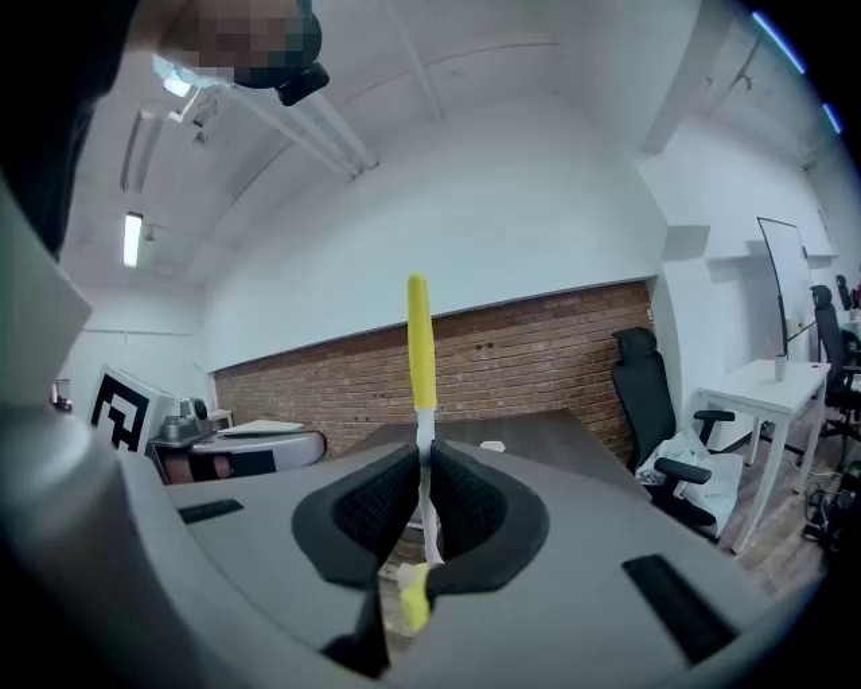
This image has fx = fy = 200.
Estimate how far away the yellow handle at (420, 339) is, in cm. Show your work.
Physical size ≈ 8.1 cm
Edge pixels: (417, 273), (424, 408)
Size in pixels = sqrt((424 - 417)^2 + (408 - 273)^2) = 135 px
Distance = focal length * physical size / size in pixels = 200 * 8.1 / 135 = 12.0 cm
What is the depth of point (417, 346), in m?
0.119
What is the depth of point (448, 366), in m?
1.253
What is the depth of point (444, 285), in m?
1.128
